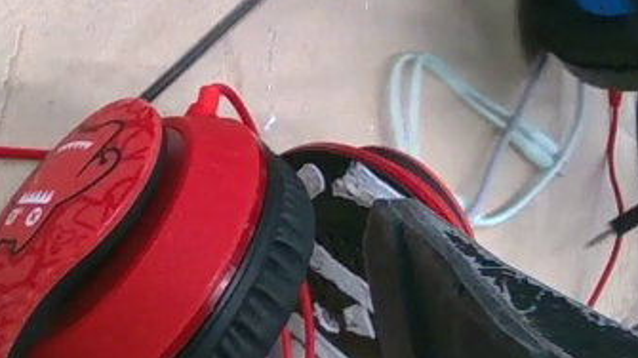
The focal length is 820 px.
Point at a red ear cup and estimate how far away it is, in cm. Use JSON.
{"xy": [149, 355], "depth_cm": 16.7}
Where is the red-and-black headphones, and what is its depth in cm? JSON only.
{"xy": [149, 240], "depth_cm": 17.4}
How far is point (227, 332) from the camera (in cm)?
17.2
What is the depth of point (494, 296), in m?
0.10
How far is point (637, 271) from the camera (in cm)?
45.5
